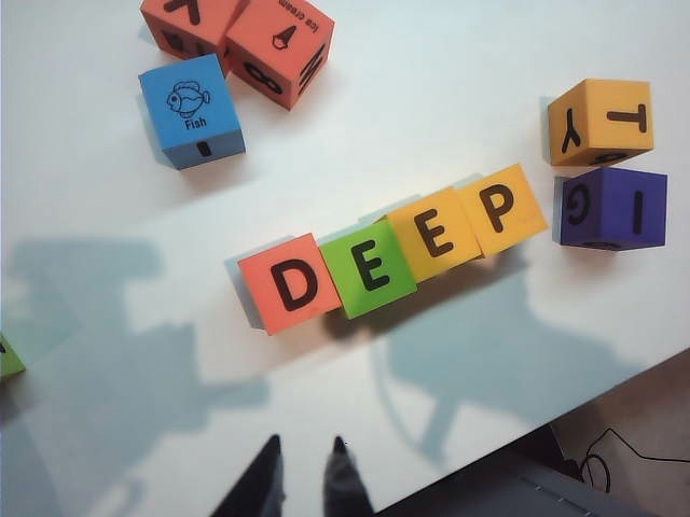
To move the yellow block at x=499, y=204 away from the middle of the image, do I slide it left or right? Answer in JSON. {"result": "right"}
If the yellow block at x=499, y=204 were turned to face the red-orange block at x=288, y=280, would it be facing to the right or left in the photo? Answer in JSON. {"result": "left"}
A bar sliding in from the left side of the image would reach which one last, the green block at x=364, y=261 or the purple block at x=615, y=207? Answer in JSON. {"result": "the purple block"}
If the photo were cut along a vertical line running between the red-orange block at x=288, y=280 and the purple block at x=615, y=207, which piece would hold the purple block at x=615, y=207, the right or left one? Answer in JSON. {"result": "right"}
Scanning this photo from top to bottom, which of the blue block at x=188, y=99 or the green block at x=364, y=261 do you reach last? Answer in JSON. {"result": "the green block"}
